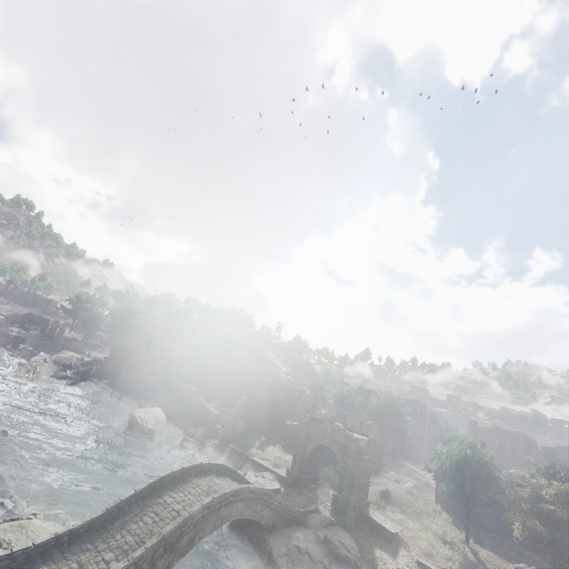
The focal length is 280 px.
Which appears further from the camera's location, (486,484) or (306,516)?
(486,484)

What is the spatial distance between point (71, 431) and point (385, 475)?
41.8 metres

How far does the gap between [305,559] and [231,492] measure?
759 centimetres

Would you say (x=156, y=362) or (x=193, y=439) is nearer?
(x=193, y=439)

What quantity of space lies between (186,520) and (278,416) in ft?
104

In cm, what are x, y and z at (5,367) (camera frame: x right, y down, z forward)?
(-4280, 1276, 4369)

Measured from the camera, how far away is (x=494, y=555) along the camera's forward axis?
991 inches

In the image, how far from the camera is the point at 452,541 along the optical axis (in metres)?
25.3

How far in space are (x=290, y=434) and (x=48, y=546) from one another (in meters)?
34.0

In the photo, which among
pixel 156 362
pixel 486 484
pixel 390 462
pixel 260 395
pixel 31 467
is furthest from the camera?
pixel 390 462

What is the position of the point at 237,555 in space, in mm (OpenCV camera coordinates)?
(-2961, 17173, 18047)

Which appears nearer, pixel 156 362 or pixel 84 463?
pixel 84 463

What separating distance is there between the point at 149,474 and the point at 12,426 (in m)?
13.8

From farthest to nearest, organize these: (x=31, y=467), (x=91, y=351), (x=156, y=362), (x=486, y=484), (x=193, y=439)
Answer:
(x=91, y=351) > (x=156, y=362) > (x=193, y=439) > (x=486, y=484) > (x=31, y=467)

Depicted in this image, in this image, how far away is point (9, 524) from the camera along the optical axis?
1359 centimetres

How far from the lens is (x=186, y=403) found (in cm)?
4441

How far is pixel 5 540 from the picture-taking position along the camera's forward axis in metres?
12.9

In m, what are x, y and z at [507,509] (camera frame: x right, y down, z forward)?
(18.47, 18.69, 23.59)

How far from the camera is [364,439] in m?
27.3

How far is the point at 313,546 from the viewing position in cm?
1933

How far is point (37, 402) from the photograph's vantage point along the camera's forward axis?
35875mm

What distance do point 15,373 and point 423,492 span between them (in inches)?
2379

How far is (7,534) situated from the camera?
13.1m
